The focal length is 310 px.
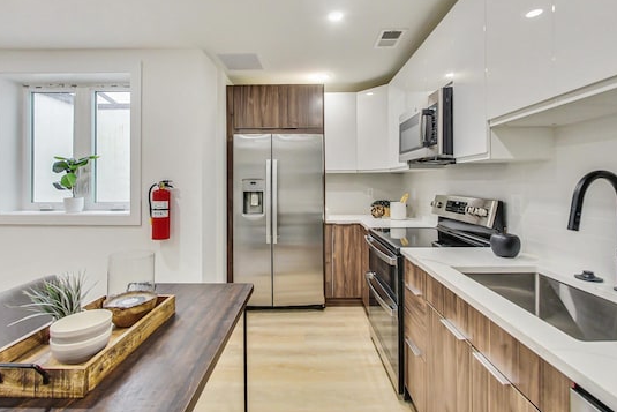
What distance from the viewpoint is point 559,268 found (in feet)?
4.72

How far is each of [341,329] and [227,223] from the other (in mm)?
1585

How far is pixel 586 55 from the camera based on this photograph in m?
0.99

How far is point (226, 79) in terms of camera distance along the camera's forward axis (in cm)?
342

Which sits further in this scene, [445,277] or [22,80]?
[22,80]

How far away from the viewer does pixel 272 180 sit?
3280 millimetres

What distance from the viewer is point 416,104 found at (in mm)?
2564

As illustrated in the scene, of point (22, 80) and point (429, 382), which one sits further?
point (22, 80)

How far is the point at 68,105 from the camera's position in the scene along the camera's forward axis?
3001mm

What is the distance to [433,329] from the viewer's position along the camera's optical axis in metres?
1.49

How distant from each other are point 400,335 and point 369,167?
2105 mm

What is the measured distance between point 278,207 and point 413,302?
1876mm

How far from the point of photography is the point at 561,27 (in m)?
1.09

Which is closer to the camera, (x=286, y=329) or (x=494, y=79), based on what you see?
(x=494, y=79)

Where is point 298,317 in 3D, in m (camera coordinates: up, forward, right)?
(-1.14, 3.20, -0.11)

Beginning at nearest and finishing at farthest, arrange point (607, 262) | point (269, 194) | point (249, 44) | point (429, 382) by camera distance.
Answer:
point (607, 262), point (429, 382), point (249, 44), point (269, 194)

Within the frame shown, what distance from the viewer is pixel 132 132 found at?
2.74 meters

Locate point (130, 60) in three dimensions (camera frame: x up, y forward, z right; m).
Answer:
(1.28, 2.74, -1.56)

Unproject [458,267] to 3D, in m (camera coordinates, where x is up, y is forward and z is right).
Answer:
(-0.28, 1.46, 0.70)

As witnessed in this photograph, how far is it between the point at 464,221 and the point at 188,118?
2.37 meters

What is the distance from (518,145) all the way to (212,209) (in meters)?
2.51

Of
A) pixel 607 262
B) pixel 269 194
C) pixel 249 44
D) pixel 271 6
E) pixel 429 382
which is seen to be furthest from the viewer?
pixel 269 194

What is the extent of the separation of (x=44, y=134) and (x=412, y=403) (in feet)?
12.6
